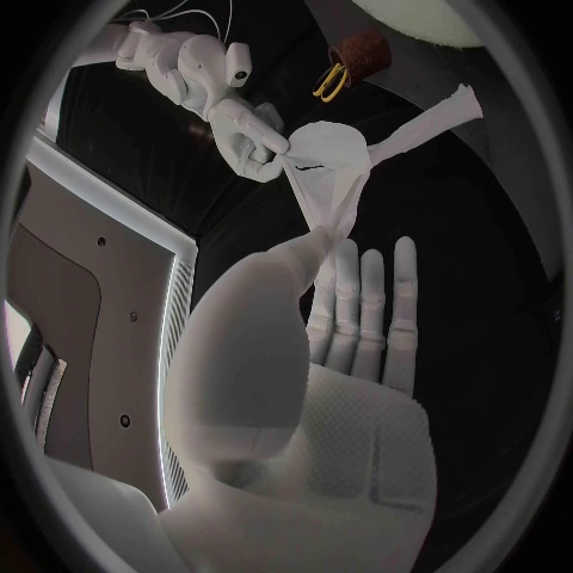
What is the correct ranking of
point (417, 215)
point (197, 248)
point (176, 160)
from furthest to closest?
point (197, 248) → point (176, 160) → point (417, 215)

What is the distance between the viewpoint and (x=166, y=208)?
1.164 metres

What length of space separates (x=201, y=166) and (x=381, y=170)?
1.177 metres

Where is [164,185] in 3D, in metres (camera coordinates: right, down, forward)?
(-1.025, -0.672, 1.007)

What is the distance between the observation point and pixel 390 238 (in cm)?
46.4

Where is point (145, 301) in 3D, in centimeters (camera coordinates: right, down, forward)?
(-113.4, 8.8, 98.7)

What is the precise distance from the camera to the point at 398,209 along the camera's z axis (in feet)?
1.499

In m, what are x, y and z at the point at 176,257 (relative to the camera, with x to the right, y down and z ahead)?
(-1.034, -0.223, 1.277)

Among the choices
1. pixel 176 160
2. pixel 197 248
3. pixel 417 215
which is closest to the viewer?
pixel 417 215

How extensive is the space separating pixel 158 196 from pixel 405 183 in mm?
1700

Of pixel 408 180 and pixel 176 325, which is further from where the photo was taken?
pixel 176 325

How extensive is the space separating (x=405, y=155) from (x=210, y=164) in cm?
120.2

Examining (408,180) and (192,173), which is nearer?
(408,180)

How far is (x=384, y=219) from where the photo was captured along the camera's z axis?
1.580 ft

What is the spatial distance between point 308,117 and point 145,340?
168.1cm

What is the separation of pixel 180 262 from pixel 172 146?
2.656ft

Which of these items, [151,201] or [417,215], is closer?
[417,215]

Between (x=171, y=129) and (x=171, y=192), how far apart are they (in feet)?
1.482

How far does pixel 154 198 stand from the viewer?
106.3cm

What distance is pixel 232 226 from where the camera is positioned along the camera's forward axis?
1.110m

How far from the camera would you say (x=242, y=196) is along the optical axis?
3.637 feet

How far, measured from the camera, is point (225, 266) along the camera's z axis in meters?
1.043

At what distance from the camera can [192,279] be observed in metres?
1.379
